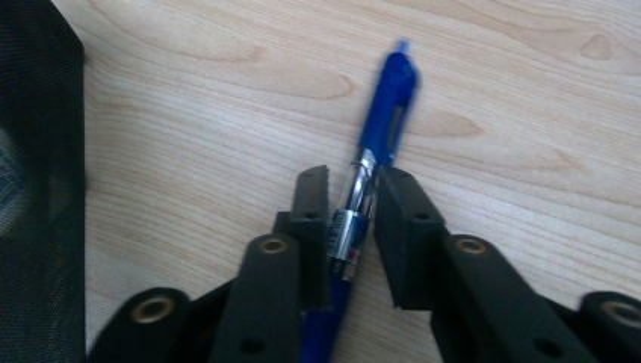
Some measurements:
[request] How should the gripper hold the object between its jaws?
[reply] Gently, around the middle of its barrel
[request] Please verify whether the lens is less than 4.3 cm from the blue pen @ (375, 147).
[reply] no
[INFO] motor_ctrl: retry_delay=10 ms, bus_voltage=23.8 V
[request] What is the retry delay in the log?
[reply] 10 ms
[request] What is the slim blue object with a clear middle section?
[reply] A pen
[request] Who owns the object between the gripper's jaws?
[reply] Can't tell from the photo
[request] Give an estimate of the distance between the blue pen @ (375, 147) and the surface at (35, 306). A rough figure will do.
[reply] About 11 cm apart.
